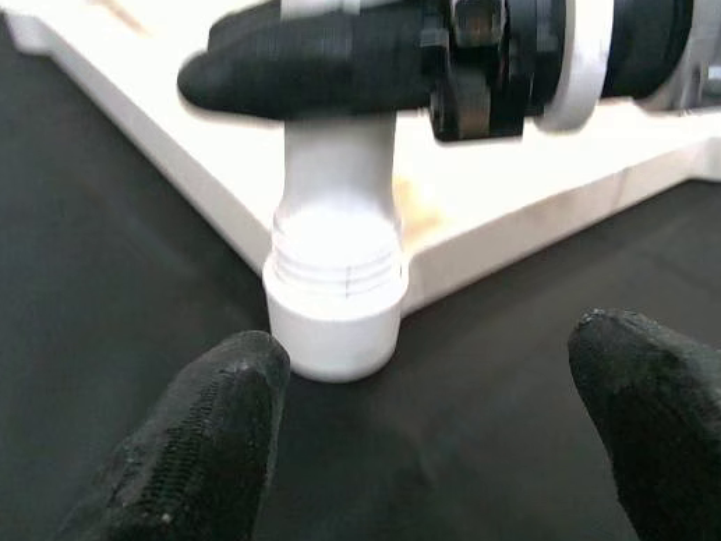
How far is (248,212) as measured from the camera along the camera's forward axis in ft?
0.796

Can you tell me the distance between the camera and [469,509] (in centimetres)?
16.9

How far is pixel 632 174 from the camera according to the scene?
1.032 feet

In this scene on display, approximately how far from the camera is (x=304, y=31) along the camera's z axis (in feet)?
0.443

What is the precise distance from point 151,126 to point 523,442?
250 millimetres

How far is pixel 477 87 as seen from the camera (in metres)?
0.136

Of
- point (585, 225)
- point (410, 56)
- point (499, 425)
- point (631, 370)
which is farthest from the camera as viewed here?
point (585, 225)

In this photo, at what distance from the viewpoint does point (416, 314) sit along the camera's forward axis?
240 millimetres

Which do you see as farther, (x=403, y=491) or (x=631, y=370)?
(x=403, y=491)

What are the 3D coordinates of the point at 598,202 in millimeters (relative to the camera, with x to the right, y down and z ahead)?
(131, -37, 304)

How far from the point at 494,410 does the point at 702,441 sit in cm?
14.0

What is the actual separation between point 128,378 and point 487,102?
6.07 inches

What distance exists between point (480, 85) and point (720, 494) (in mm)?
104

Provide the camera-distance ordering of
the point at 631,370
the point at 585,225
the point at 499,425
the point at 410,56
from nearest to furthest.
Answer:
the point at 631,370
the point at 410,56
the point at 499,425
the point at 585,225

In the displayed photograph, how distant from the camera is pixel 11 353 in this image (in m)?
0.213

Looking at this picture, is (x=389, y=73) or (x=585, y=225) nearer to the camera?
(x=389, y=73)

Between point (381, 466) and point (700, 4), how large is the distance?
0.154m

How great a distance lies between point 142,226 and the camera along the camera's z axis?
279 mm

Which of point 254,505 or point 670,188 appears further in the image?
point 670,188

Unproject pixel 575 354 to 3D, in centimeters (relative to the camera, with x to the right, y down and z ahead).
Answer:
(3.8, 1.5, 9.8)

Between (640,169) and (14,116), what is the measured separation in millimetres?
389

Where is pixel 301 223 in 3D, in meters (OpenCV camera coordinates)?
(-0.018, -0.015, 0.182)

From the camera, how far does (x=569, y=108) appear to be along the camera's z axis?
138 millimetres
